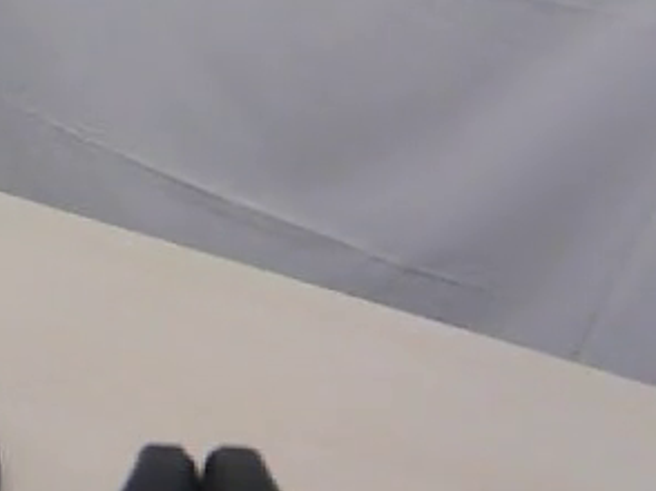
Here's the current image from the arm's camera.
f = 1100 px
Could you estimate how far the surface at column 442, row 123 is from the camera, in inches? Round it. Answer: 41 in
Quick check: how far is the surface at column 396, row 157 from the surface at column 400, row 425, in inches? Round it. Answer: 20 in
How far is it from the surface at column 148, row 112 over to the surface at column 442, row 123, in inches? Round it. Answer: 11 in
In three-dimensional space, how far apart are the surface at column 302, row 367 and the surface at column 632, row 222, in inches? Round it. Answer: 20 in
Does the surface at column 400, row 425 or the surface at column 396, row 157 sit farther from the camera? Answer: the surface at column 396, row 157
